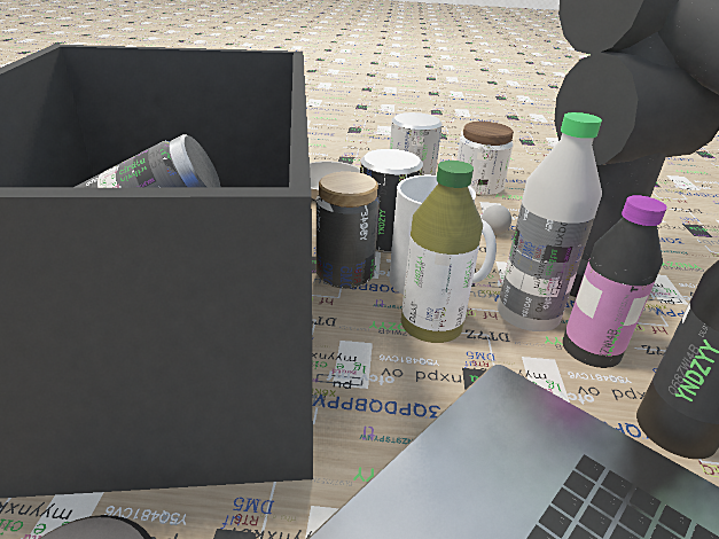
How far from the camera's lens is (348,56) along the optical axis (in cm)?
170.1

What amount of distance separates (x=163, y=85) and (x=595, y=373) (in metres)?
0.530

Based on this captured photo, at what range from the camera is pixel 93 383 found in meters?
0.298

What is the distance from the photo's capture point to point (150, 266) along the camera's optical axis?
0.260m

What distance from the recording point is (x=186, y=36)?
6.229 ft

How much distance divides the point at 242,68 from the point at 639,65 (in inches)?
15.45

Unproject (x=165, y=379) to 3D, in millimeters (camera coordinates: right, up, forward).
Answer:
(-114, -64, 302)

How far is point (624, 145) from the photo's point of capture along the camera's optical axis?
0.473 m

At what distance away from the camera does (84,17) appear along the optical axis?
2.169 meters

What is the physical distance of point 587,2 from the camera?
488mm

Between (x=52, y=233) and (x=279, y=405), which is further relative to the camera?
(x=279, y=405)

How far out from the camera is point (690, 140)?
50.2 centimetres

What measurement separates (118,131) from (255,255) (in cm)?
41.5

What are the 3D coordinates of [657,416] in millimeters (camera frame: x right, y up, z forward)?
(232, -115, 401)

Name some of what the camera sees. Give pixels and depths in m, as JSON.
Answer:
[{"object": "bottle", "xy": [442, 257], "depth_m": 0.447}, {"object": "jar", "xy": [486, 155], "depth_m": 0.756}]

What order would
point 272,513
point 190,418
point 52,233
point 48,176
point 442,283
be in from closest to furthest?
point 52,233 → point 190,418 → point 272,513 → point 442,283 → point 48,176

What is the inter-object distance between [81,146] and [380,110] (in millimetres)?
733

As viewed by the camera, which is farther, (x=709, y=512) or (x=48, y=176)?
(x=48, y=176)
